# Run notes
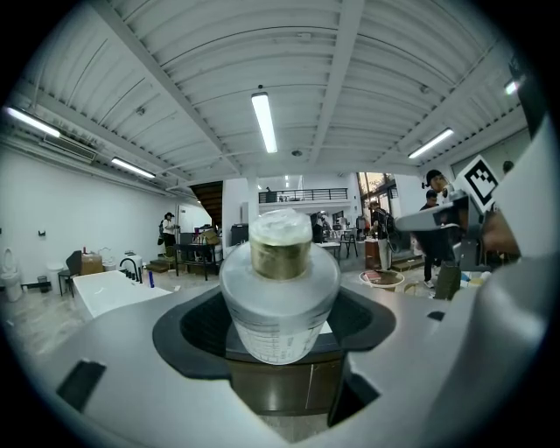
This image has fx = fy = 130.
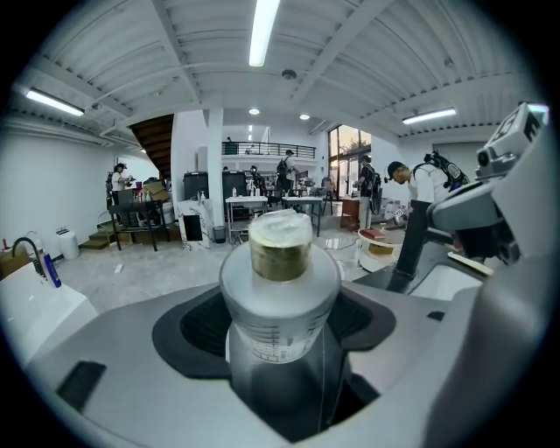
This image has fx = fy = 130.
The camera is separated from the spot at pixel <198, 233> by 1.90 m.
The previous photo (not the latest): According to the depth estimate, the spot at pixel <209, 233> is 3.35 m from the camera.
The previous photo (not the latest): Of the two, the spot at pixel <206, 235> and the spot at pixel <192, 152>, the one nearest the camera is the spot at pixel <192, 152>.
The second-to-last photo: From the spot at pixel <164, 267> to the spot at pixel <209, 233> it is 1.71 m.
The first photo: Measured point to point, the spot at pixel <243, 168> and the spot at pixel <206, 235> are 2.06 m apart.
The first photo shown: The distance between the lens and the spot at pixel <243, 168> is 3.33 m.
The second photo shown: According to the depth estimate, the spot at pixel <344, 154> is 6.40 m from the camera.
